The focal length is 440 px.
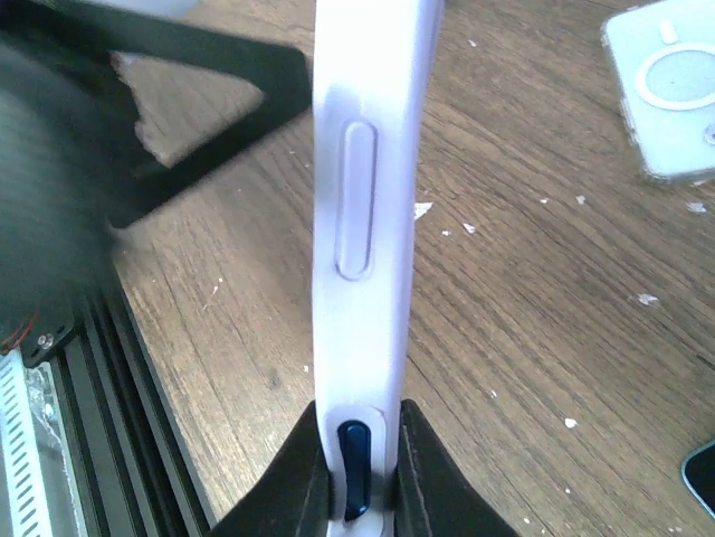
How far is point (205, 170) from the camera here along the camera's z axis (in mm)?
124

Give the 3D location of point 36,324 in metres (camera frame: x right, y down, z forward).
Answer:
(-0.327, 0.058, 0.442)

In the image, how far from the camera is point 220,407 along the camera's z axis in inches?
13.19

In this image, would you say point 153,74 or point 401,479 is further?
point 153,74

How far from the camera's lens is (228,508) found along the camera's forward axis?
0.989 ft

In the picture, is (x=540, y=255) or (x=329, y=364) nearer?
(x=329, y=364)

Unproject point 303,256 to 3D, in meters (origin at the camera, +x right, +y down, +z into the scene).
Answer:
(-0.043, -0.010, 0.360)

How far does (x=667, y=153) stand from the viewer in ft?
0.893

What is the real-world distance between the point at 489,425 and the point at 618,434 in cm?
6.7

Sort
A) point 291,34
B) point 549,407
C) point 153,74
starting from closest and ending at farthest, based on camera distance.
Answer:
point 549,407, point 291,34, point 153,74

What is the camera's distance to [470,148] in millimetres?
339

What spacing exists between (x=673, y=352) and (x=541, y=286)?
7.8cm

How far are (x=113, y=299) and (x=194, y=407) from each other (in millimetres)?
163

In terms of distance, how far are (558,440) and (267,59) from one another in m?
0.243

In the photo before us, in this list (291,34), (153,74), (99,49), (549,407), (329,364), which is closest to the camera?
(329,364)

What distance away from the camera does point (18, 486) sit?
379 mm

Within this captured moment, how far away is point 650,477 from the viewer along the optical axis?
222mm

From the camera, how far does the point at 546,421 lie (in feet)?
0.818

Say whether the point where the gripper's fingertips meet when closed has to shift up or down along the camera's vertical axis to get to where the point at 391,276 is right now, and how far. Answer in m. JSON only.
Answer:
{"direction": "up", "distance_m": 0.033}

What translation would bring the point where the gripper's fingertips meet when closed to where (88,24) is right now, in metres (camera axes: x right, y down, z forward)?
(-0.069, -0.096, 0.013)

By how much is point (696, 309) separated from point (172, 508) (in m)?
0.370

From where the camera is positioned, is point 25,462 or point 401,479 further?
point 25,462

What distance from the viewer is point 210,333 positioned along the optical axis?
36.6 centimetres

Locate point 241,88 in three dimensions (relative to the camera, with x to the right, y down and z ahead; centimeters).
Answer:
(-12.6, -19.9, 48.1)

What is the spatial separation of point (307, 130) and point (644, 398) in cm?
33.9

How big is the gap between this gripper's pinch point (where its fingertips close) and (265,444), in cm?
24.1

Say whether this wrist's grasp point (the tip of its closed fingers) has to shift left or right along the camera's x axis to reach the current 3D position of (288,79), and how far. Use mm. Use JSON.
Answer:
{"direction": "left", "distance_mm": 18}
